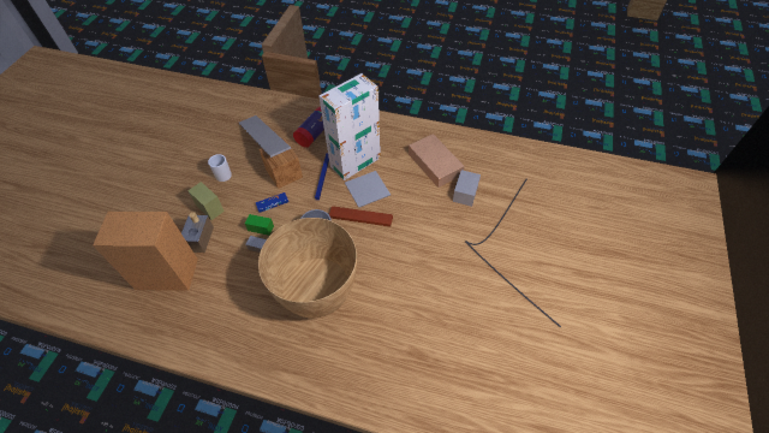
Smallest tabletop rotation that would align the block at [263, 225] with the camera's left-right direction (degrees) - 14°
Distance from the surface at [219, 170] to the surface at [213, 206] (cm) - 9.3 centimetres
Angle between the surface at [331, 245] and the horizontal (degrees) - 76°
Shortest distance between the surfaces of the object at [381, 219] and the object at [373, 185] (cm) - 1.1 centimetres
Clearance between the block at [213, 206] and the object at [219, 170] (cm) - 4.5 centimetres
